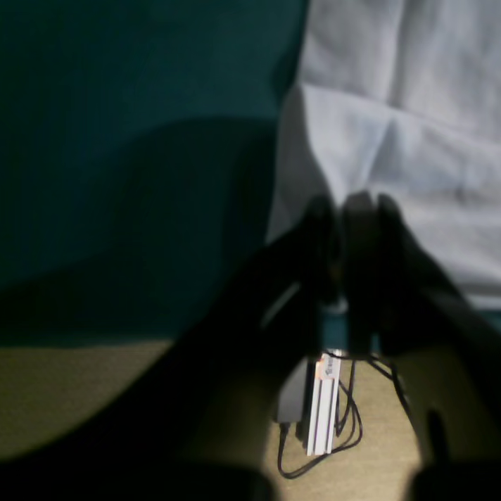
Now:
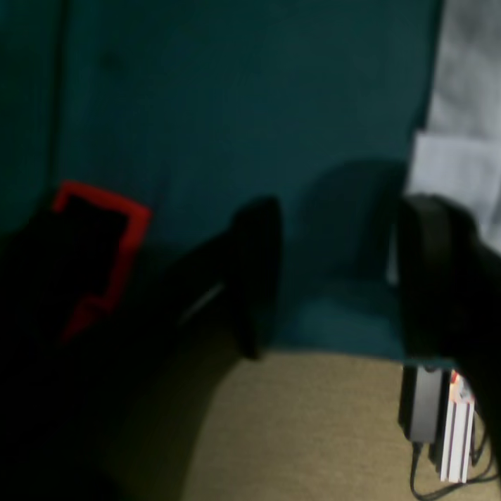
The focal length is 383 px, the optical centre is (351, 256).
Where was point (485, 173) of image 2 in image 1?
[366, 131]
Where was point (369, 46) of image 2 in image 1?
out of view
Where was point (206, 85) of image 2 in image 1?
out of view
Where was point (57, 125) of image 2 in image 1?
out of view
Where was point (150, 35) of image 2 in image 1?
out of view
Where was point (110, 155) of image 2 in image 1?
out of view
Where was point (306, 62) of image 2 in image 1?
out of view
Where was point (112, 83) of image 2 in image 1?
out of view
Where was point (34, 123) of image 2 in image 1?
out of view
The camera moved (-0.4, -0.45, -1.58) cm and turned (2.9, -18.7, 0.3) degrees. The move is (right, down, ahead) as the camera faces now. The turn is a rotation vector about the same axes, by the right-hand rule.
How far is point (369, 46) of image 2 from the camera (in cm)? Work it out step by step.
Match in image 1: out of view, so can't triangulate
Estimated depth ≈ 13.4 cm
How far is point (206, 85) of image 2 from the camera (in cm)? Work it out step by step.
Match in image 1: out of view, so can't triangulate
Estimated depth ≈ 13.6 cm
